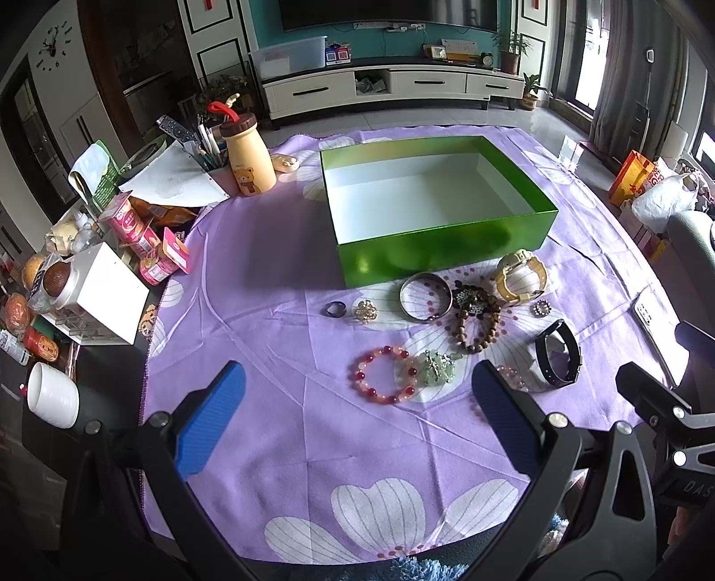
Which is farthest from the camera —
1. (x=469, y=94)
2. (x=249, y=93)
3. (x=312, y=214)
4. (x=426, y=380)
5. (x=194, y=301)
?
(x=469, y=94)

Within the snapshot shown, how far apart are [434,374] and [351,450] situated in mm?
105

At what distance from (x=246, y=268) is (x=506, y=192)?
1.314ft

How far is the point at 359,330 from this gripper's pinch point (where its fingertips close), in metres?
0.152

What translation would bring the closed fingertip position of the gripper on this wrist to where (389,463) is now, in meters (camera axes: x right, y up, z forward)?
(0.028, -0.122, 0.070)

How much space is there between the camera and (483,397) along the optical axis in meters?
0.097

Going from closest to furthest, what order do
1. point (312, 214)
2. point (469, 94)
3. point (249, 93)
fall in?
point (312, 214) → point (249, 93) → point (469, 94)

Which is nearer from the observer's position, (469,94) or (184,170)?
(184,170)

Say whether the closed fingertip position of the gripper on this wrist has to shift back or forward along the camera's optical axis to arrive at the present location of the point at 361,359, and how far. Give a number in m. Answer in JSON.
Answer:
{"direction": "forward", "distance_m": 0.132}

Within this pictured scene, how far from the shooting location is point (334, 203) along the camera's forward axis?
0.403 m

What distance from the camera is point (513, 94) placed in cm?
160.9

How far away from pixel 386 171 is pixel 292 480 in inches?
17.09

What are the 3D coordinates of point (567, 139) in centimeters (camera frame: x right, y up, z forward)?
(171.6, 117.5, 151.6)

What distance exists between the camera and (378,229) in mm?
362

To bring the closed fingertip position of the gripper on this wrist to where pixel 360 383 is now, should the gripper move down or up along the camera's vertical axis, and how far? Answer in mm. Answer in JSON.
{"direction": "down", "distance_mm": 60}

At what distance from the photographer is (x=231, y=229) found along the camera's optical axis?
0.397 metres

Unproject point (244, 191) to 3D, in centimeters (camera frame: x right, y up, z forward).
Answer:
(-20.2, 16.4, 44.1)

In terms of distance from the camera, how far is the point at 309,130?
1.595 meters

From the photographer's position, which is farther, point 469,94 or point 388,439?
point 469,94

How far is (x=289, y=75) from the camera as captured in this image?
1.363 m

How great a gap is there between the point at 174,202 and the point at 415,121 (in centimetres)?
170.2

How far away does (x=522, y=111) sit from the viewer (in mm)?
1789

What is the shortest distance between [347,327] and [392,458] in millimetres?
141

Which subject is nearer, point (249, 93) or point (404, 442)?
point (404, 442)

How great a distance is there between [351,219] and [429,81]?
1.833 m

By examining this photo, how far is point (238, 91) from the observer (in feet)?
4.612

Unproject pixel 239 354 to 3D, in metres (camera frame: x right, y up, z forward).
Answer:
(-0.129, -0.078, 0.273)
